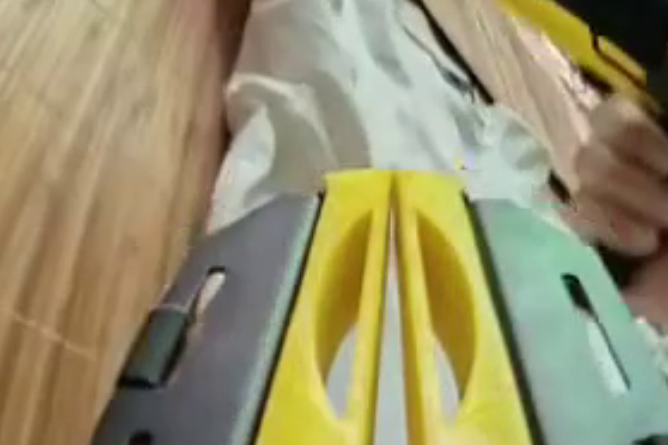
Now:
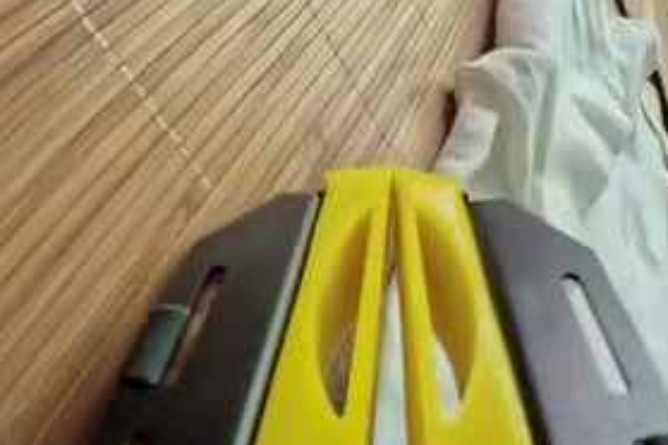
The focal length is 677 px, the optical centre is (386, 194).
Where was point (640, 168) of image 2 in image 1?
[414, 90]
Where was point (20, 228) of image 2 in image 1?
out of view
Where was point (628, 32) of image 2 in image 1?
out of view
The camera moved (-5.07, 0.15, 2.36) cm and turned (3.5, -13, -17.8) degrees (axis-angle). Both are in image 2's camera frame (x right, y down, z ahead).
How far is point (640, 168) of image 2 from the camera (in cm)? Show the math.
In image 1: (414, 90)
Lens distortion: too large to triangulate
Depth ≈ 67.2 cm
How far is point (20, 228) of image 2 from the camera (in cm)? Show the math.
In image 1: out of view, so can't triangulate
Depth ≈ 15.0 cm
